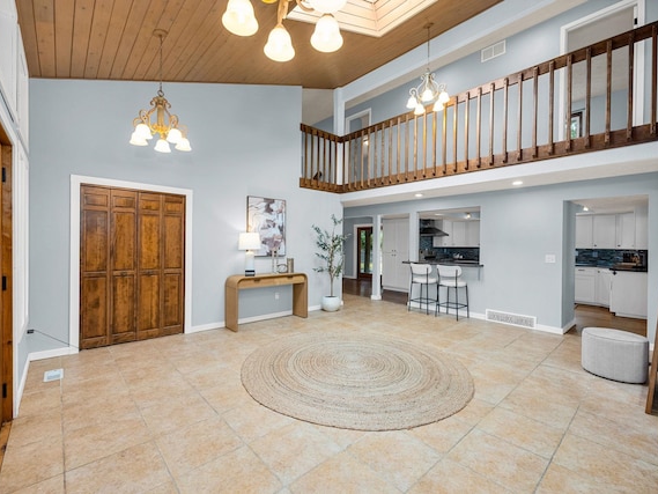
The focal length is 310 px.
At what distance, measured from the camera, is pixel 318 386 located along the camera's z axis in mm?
3012

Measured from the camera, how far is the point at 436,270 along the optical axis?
21.5 ft

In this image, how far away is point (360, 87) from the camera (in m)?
6.67

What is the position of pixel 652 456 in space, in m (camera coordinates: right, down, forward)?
(2.11, 1.37, 2.13)

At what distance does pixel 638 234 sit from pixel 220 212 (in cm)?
804

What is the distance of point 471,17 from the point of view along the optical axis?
5138 millimetres

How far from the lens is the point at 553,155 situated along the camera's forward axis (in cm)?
384

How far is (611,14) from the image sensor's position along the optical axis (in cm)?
471

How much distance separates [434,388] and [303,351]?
5.36 feet

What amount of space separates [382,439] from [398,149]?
455cm

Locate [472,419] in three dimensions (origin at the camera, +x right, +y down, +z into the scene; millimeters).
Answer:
(1130, 1365, 2527)

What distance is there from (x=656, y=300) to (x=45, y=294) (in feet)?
25.2

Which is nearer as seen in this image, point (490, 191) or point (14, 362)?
point (14, 362)

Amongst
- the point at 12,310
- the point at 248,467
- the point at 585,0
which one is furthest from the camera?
the point at 585,0

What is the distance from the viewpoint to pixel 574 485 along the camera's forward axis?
1.85m

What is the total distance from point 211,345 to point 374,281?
4.66 m

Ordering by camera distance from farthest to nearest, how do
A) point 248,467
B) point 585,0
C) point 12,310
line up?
1. point 585,0
2. point 12,310
3. point 248,467

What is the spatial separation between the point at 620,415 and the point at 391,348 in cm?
216

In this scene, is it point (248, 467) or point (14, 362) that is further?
point (14, 362)

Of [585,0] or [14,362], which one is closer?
[14,362]

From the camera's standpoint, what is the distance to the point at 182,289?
4.65m

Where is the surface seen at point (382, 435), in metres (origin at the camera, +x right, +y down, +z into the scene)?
(0.38, 1.37, 2.29)

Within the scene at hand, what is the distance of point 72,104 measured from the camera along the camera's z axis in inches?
148
